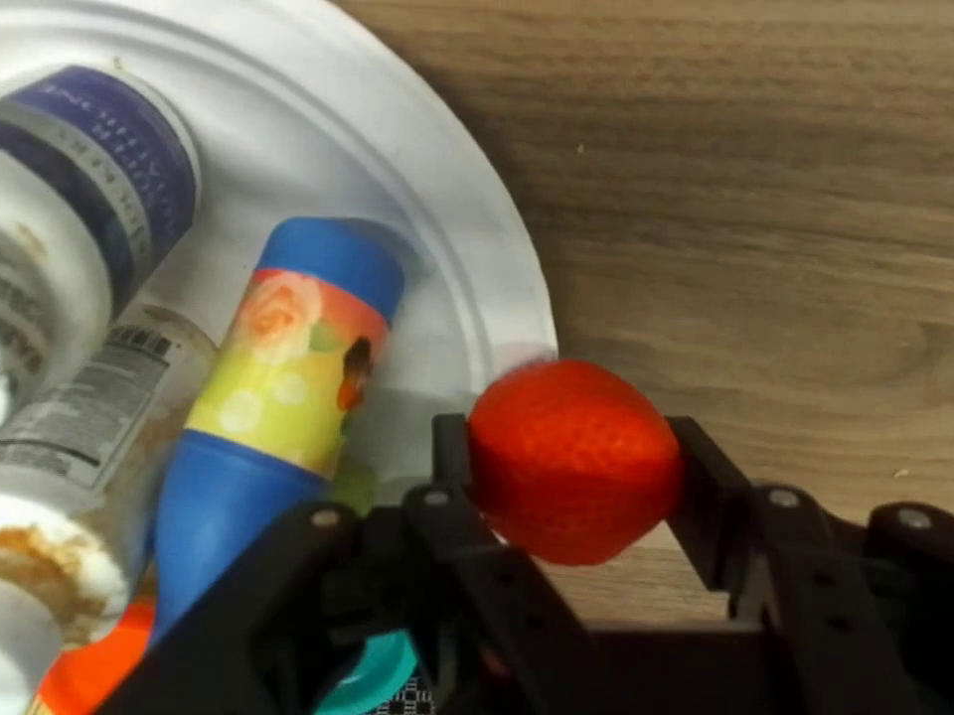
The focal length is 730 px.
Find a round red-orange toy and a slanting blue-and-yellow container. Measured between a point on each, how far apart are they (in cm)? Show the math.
Round red-orange toy: pixel (573, 487), depth ≈ 14.9 cm
Slanting blue-and-yellow container: pixel (292, 368), depth ≈ 14.4 cm
Offset across the image ≈ 6.1 cm
Depth offset = 14.9 - 14.4 = 0.5 cm
Straight-line distance = sqrt(offset across the image^2 + depth offset^2) = sqrt(6.1^2 + 0.5^2) = 6.1 cm
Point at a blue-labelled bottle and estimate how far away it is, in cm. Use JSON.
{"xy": [81, 170], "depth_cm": 12.1}
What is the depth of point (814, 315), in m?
0.186
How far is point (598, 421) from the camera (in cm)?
15.0
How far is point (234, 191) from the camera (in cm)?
16.9
